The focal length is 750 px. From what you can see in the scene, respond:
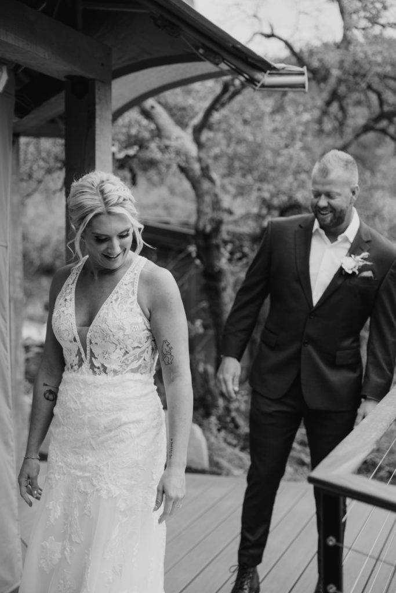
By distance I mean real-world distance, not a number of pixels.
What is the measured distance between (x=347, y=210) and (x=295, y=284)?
1.21 ft

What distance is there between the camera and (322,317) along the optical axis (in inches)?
122

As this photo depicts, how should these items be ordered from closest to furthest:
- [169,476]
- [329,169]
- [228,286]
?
[169,476]
[329,169]
[228,286]

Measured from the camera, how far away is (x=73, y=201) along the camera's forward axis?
235cm

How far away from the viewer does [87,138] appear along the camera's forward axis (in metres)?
3.41

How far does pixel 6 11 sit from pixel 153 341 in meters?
1.36

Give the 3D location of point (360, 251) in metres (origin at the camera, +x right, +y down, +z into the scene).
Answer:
(0.67, -0.19, 3.09)

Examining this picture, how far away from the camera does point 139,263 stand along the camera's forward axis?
8.00 ft

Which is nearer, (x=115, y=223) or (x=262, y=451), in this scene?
(x=115, y=223)

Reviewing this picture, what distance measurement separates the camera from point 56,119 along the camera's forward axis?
4.62m

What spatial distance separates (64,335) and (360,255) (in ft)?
4.31

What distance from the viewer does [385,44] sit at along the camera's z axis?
6.48m

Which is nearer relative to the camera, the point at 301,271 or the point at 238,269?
the point at 301,271

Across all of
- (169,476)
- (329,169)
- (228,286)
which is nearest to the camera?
(169,476)

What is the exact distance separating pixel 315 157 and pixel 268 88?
4250 mm

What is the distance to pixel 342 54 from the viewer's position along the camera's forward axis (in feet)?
21.7

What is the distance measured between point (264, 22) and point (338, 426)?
174 inches

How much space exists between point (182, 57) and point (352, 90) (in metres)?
3.88

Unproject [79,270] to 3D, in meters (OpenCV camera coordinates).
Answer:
(-0.40, -0.09, 2.55)

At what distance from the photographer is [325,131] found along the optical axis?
308 inches

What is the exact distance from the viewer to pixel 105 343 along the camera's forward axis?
7.63ft

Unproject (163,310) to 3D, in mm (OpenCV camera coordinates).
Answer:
(-107, 44, 2334)

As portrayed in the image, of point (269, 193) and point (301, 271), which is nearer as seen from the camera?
point (301, 271)
